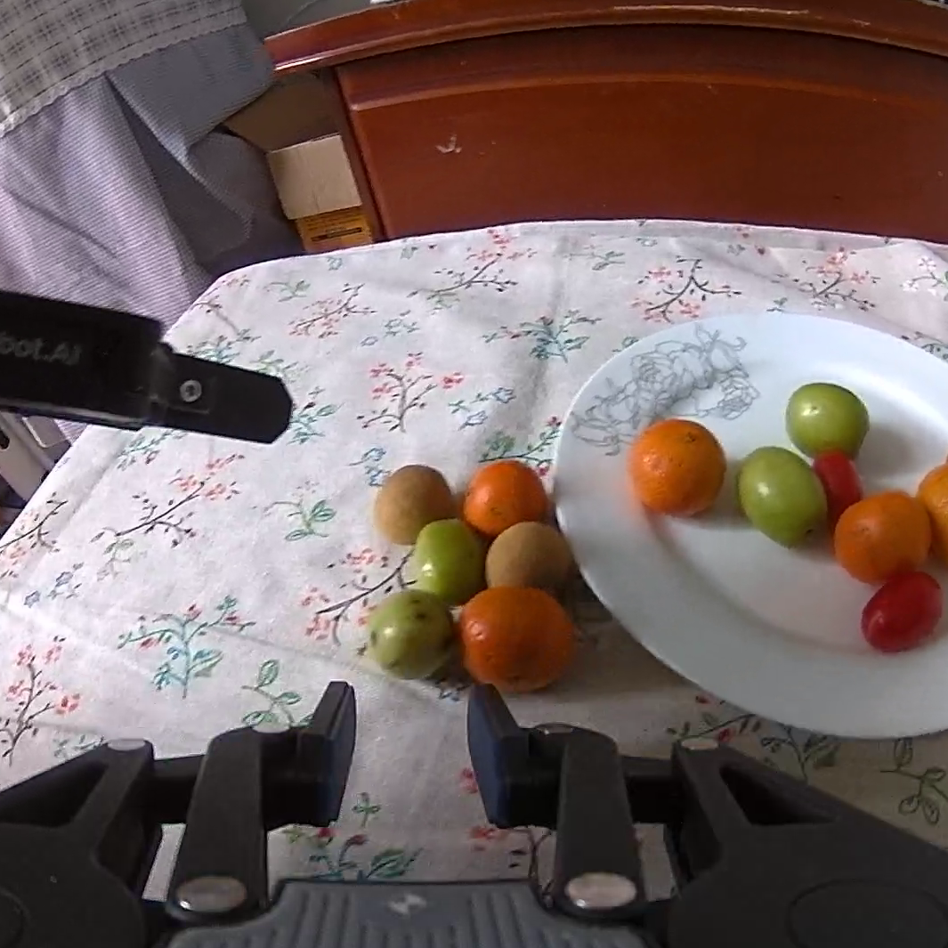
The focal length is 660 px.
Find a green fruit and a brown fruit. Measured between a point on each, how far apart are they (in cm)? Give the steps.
Green fruit: pixel (411, 633), depth ≈ 19.5 cm
Brown fruit: pixel (414, 502), depth ≈ 23.1 cm
Difference across the image ≈ 4.1 cm
Depth difference = 23.1 − 19.5 = 3.6 cm
Total distance = √(difference across the image² + depth difference²) = √(4.1² + 3.6²) = 5.5 cm
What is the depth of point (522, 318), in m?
0.328
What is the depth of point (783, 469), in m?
0.186
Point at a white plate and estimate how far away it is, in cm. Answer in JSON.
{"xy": [770, 657], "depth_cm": 16.7}
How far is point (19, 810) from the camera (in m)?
0.068
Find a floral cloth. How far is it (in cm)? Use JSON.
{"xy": [201, 514], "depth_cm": 29.0}
